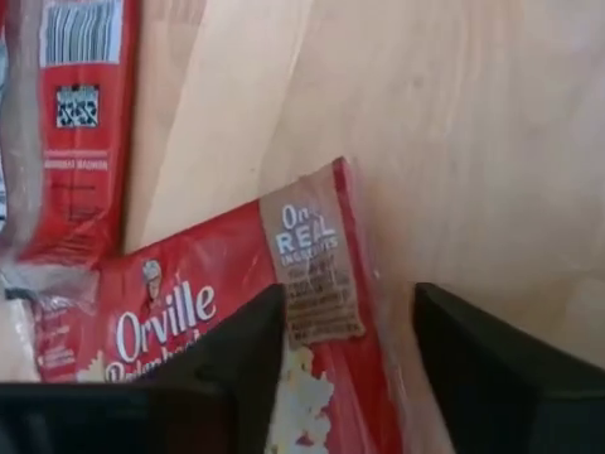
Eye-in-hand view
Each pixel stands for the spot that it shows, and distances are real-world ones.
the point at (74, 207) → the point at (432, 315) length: 13.6 cm
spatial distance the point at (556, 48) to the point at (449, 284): 5.9 cm
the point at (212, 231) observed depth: 12.4 cm
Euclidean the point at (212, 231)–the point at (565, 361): 9.4 cm
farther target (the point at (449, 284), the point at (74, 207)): The point at (74, 207)
